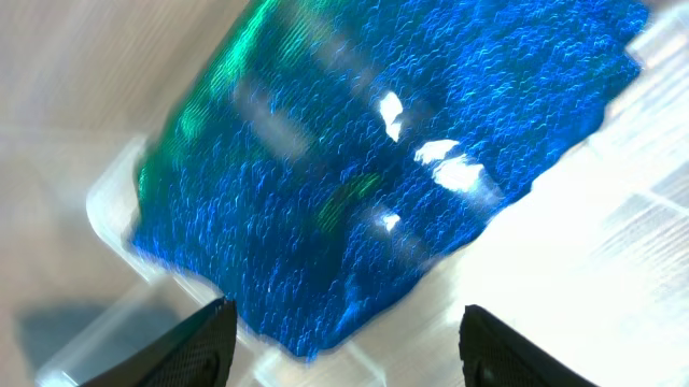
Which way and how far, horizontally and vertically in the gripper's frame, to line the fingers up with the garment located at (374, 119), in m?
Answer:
It's 0.014 meters right and 0.033 meters up in the gripper's frame.
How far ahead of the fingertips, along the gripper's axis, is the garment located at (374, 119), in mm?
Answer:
88 millimeters in the pointing direction.
